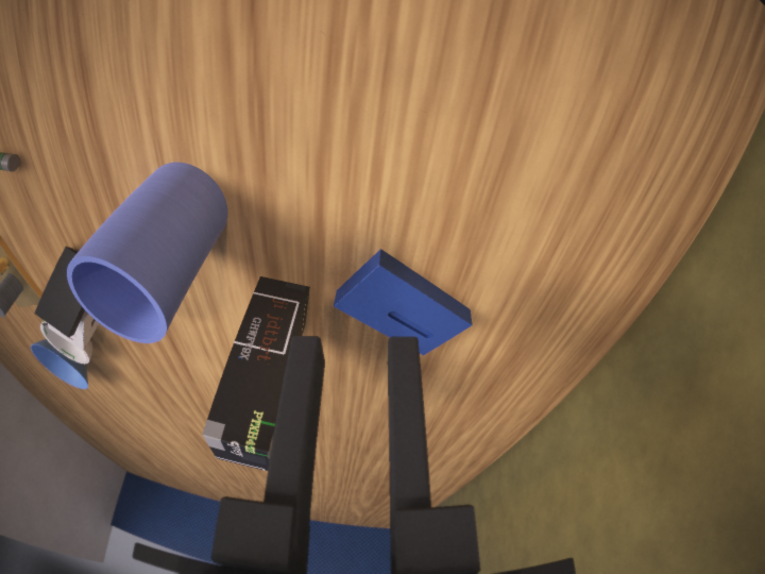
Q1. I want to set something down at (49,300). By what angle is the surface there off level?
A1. 53 degrees.

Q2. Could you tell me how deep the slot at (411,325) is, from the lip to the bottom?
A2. 0.3cm.

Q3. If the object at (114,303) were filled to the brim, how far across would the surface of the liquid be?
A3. 6.1cm.

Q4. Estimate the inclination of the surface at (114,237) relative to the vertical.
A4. 0 degrees.

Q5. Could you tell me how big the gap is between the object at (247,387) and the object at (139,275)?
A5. 4.7cm.

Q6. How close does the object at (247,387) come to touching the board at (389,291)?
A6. 2.1cm.

